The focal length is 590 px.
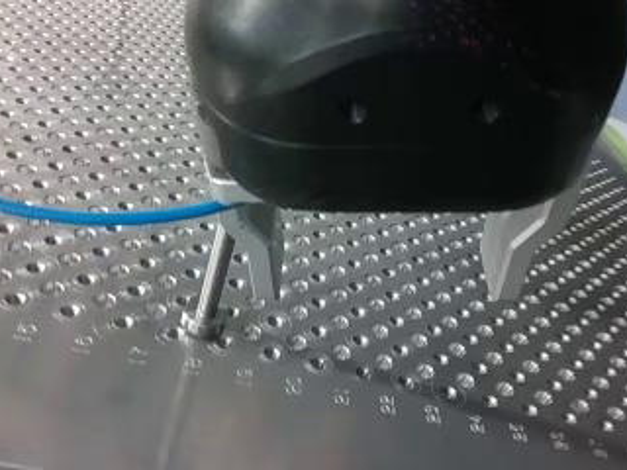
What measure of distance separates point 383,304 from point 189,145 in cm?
16.1

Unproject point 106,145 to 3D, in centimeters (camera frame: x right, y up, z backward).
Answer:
(-11.6, 5.0, -34.3)

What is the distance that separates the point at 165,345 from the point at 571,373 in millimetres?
199

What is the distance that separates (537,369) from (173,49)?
37.9 cm

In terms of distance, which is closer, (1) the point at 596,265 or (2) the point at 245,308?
(2) the point at 245,308

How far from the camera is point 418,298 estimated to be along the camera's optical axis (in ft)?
1.019

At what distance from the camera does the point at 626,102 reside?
0.978m

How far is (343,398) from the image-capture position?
0.782 feet

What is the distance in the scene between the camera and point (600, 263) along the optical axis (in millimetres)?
408

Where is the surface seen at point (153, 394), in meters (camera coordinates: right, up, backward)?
(-0.057, -0.057, -0.214)

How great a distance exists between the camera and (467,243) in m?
0.376

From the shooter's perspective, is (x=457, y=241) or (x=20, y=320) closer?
(x=20, y=320)

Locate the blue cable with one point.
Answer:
(65, 216)

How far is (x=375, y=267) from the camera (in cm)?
32.4

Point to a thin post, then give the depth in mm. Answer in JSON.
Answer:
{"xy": [214, 284], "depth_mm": 238}

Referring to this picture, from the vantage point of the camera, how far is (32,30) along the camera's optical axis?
1.472ft

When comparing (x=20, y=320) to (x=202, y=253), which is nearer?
(x=20, y=320)

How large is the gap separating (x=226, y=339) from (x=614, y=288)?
0.269m

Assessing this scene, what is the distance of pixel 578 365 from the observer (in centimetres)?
30.4
